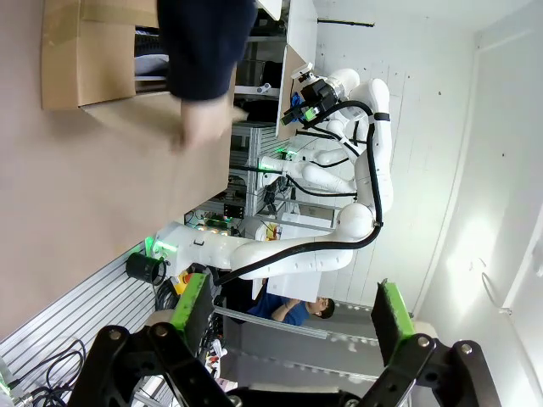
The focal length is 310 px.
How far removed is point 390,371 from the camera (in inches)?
3.15

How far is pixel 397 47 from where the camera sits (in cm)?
277.2

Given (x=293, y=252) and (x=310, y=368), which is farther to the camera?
(x=310, y=368)

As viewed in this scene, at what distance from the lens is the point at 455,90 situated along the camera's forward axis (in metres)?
2.721

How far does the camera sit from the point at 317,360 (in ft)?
9.088

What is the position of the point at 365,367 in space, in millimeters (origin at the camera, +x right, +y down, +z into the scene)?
(926, 1581, 2674)

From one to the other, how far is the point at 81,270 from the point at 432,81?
11.177 feet

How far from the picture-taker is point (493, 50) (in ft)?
7.309

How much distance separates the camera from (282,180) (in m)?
2.468

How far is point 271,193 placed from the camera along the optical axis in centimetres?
227.3

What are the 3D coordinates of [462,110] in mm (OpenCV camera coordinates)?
(2053, -1049, 2750)

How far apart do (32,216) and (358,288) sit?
365.1 centimetres

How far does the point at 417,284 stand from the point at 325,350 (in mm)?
1409

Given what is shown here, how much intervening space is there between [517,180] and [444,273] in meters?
1.419

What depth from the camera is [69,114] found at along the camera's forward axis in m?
0.423

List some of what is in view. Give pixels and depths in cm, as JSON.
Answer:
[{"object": "box", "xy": [93, 52], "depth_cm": 33.4}]

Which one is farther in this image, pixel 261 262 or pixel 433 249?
pixel 433 249

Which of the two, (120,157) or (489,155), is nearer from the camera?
(120,157)
